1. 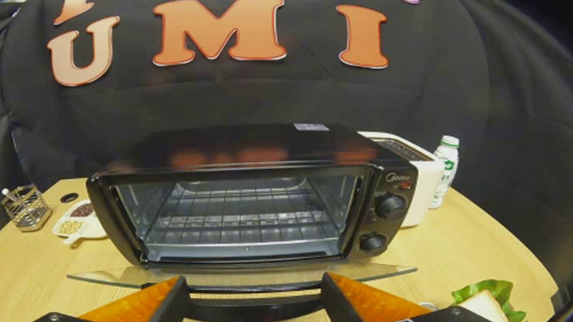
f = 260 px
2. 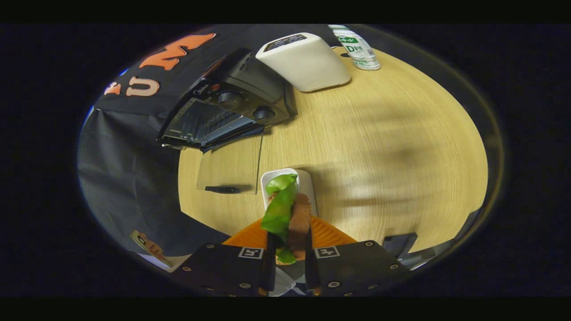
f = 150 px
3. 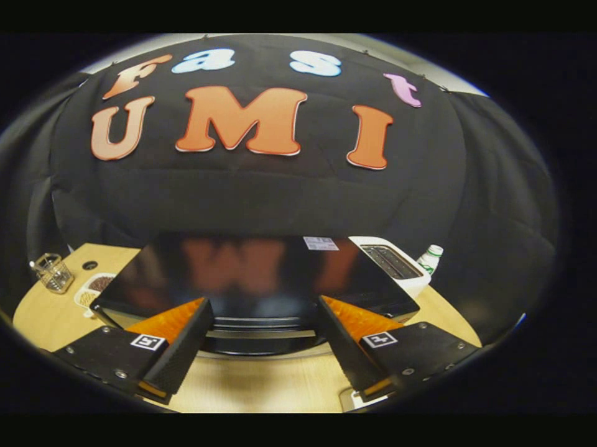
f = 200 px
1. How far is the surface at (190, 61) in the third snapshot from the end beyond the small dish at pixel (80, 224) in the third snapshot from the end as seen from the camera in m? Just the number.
0.251
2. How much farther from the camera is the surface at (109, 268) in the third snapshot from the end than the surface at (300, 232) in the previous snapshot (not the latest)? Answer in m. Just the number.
0.198
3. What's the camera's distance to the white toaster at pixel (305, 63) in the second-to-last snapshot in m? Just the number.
0.181
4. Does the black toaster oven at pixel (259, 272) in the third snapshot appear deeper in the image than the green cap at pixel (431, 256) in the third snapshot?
no
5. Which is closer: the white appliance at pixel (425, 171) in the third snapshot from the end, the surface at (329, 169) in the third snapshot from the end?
surface at (329, 169) in the third snapshot from the end
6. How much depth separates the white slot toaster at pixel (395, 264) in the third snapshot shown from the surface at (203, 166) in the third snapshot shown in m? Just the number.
0.147
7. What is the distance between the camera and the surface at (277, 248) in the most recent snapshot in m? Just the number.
0.313
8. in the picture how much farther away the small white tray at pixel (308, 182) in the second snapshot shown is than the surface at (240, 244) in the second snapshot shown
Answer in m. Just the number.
0.150
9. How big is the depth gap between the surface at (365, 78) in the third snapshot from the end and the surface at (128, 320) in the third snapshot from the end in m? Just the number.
0.641
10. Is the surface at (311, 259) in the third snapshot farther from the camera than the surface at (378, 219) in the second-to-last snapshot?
yes
